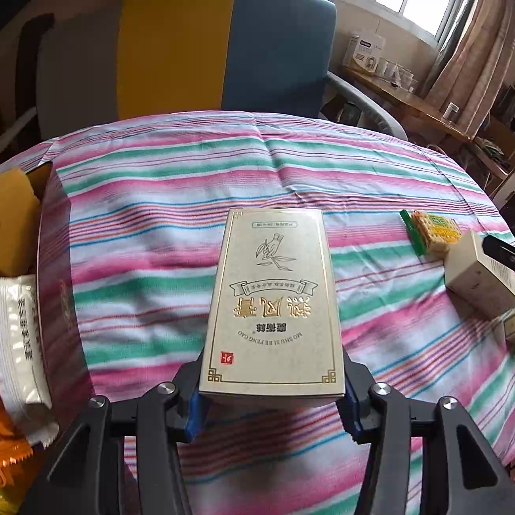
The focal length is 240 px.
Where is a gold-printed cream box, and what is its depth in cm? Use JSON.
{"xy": [272, 351], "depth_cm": 8.2}
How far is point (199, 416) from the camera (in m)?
0.072
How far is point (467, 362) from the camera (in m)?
0.166
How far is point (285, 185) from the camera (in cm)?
23.4
